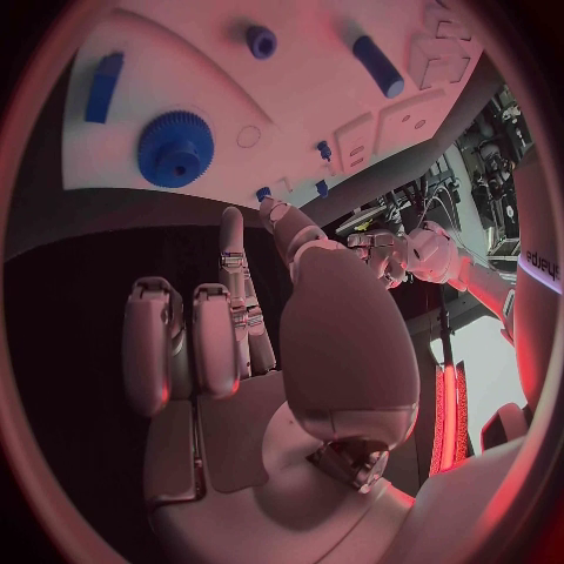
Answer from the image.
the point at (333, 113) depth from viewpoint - 125 mm
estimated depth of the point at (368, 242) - 300 mm
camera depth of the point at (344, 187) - 358 mm
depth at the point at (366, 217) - 1441 mm
